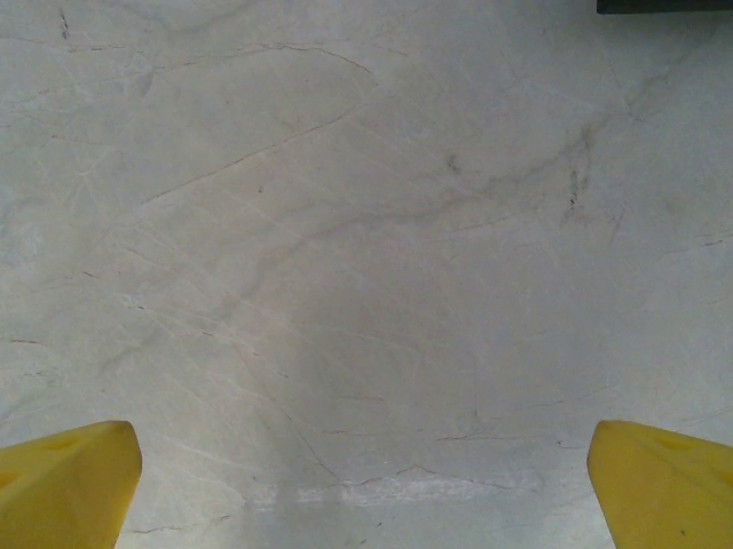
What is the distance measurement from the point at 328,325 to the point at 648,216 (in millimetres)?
156

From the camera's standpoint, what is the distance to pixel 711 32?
20.1cm

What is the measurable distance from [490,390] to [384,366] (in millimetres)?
51

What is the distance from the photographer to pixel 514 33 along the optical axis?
0.199m

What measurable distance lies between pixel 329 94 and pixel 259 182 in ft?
0.164

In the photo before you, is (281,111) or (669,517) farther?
(281,111)

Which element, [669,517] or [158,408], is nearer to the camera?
[669,517]

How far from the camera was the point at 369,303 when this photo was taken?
0.206 meters

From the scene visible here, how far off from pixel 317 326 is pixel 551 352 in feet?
0.359

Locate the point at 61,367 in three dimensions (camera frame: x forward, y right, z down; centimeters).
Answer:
(20.5, -13.7, 4.2)

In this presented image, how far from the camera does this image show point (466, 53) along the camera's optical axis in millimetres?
199

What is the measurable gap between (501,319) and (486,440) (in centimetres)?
5.8

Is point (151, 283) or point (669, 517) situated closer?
point (669, 517)

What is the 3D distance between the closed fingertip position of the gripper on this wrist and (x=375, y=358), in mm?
115

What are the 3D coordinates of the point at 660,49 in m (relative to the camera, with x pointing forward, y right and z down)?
(0.201, 0.135, -0.102)

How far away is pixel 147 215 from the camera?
0.201 meters

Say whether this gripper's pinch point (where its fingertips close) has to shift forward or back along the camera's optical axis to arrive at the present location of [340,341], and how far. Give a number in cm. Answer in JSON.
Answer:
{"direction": "forward", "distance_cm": 11.4}

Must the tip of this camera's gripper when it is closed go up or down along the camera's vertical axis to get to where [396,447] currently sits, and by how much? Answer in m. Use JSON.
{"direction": "down", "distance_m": 0.046}

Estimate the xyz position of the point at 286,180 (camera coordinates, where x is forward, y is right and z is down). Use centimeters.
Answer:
(20.1, -3.3, -4.3)

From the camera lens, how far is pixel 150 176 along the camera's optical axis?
0.655 ft

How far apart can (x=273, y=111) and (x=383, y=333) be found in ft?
0.365

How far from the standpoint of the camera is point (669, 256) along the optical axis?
0.207 m

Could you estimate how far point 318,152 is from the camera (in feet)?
0.659

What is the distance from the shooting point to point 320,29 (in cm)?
19.7

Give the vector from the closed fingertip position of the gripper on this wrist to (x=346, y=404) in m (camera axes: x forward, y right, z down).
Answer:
(0.116, -0.007, 0.024)
